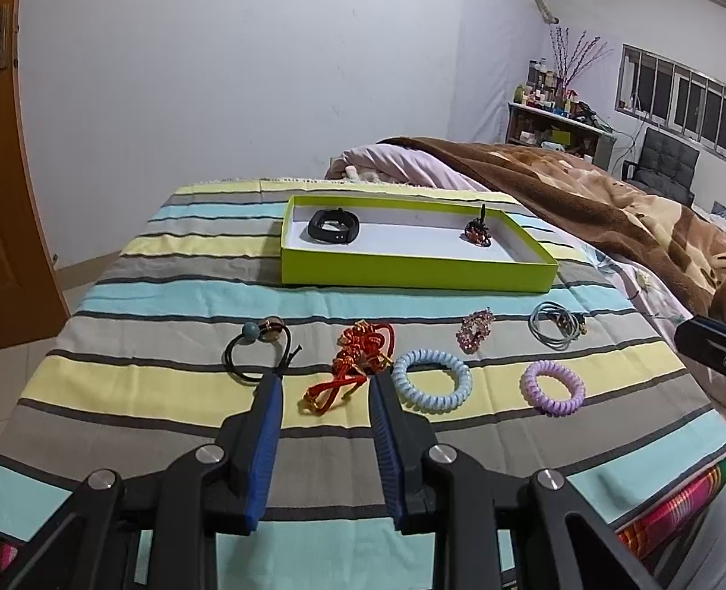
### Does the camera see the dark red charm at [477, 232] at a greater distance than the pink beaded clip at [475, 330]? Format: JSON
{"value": true}

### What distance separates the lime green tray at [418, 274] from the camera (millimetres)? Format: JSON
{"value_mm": 319}

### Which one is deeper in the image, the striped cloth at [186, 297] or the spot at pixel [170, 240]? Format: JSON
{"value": "spot at pixel [170, 240]"}

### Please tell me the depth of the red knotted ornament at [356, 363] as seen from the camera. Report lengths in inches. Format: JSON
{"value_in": 9.7}

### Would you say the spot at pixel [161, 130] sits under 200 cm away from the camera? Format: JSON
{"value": true}

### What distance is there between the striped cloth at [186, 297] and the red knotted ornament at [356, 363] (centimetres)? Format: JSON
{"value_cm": 15.2}

